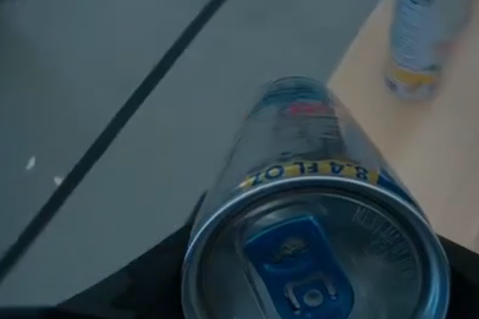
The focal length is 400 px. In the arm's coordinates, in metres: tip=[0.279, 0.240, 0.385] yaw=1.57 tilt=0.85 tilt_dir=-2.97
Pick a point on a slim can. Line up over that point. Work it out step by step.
Slim can: at (317, 267)
Going straight down, the gripper lands at: (311, 244)
Gap right in the picture ≈ 0.004 m
Gap up in the picture ≈ -0.015 m
Picture right, in the arm's axes = (cos(yaw), sin(yaw)) = (cos(1.57), sin(1.57)) = (0.001, 1.000)
Picture up, in the arm's axes = (-sin(yaw), cos(yaw)) = (-1.000, 0.001)
Move = gap right · picture right + gap up · picture up = 0.004 · (0.001, 1.000) + (-0.015) · (-1.000, 0.001) = (0.015, 0.004) m
Target = tip + move = (0.279, 0.240) + (0.015, 0.004) = (0.294, 0.244) m
Distance to move = √(0.015² + 0.004²) = 0.016 m
Lined up to begin with (within 0.02 m)? 0.016 < 0.02, so yes
